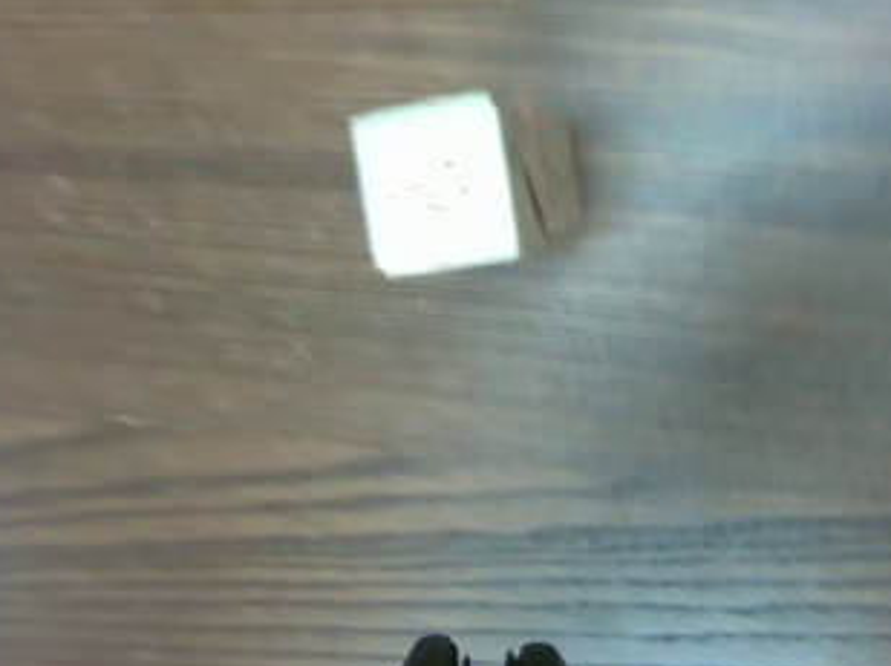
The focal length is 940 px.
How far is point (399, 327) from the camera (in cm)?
28.5
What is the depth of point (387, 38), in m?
0.273
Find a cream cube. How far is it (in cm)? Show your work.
Pixel: (471, 194)
Opposite edges: (453, 95), (481, 263)
Apparent size = √((481 - 453)² + (263 - 95)²) = 170 px
Actual size ≈ 3.2 cm
Depth = focal length × actual size / apparent size = 940 × 3.2 / 170 = 17.7 cm
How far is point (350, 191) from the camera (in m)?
0.282
